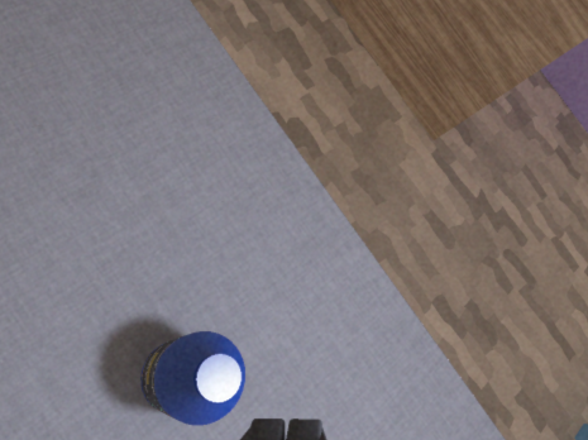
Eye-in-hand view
Tell me the along-axis distance from the gripper's tips to the bottle near [183, 377]. Report lengths in millimeters. Return JSON.
=> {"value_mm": 246}
Tell me the along-axis distance from the gripper's tips to the point at [108, 329]. Report lengths in millimeters. Return JSON.
=> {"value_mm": 385}
Where does the point at [108, 329] sit, left or right, with respect to the gripper? Return JSON.
=> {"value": "left"}
Need the left-right offset of the bottle near [183, 377] wrt the fingertips. Report lengths in millimeters. Return JSON. Positive means left.
=> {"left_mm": 92}
